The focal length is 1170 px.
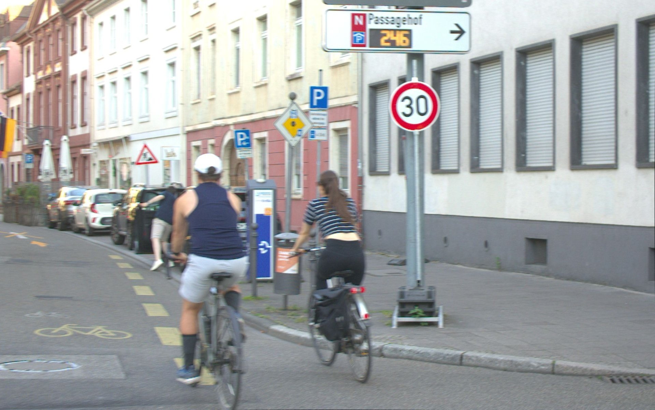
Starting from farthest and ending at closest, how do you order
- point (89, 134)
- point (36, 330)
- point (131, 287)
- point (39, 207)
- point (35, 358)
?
point (89, 134), point (39, 207), point (131, 287), point (36, 330), point (35, 358)

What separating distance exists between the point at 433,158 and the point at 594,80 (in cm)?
666

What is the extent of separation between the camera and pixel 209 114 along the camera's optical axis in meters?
42.2

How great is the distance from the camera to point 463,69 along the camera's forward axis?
2245 centimetres

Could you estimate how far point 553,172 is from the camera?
18.8m

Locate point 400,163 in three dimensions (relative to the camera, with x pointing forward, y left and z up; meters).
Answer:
(25.77, -1.66, 0.81)

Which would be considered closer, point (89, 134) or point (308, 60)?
point (308, 60)

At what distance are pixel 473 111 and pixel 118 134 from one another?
35979 millimetres

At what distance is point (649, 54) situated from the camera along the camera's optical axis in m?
16.1

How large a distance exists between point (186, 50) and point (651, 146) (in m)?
31.1

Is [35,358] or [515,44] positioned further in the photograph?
[515,44]

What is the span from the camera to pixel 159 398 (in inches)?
328

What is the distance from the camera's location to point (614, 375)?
10622mm

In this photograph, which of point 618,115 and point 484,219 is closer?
point 618,115

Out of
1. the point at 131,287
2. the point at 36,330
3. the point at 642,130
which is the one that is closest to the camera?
the point at 36,330

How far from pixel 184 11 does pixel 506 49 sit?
27413 millimetres

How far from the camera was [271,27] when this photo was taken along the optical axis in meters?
34.9

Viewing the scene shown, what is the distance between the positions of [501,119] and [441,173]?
8.66 feet

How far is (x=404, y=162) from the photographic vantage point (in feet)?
82.6

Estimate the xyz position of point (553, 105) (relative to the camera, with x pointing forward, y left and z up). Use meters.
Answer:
(19.11, -3.73, 1.54)

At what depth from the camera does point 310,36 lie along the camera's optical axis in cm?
3218

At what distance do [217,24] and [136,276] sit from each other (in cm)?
2186

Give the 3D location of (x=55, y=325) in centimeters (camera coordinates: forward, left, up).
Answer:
(1271, 294, -135)
